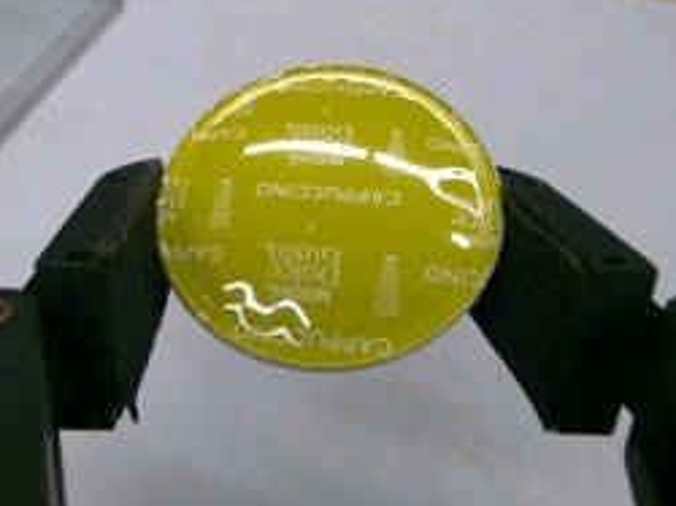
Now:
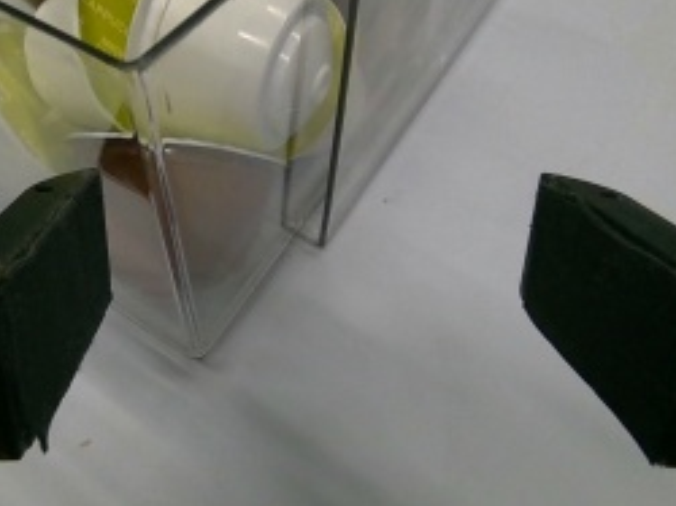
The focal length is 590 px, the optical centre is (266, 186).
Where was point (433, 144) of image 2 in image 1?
[11, 164]
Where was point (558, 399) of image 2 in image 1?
hidden
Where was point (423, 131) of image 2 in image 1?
[4, 154]
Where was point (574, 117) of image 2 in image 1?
[136, 123]
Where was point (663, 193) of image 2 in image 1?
hidden
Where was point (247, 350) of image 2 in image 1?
out of view
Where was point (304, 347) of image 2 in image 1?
out of view
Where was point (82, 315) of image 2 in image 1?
on the gripper
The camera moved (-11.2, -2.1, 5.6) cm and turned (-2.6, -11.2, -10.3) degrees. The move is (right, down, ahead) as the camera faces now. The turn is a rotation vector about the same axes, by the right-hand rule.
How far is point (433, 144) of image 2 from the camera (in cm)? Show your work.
In image 1: (11, 164)
Lens distortion: small
Without the rotation = (11, 164) rotated by (2.6, 11.2, 10.3) degrees = (147, 107)
Disparity in x = 147 - 433 = -286 px
Pixels from centre = 147 - 266 = -119 px
Depth = (focal length * move right - pixels from centre * move ahead) / disparity = (590 * (-11.2) - (-119) * 5.6) / (-286) = (-6608 - (-666.4)) / (-286) = -5941.6 / (-286) = 20.8 cm
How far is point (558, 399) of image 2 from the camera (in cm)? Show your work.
In image 1: hidden, so can't triangulate
Estimated depth ≈ 15.1 cm
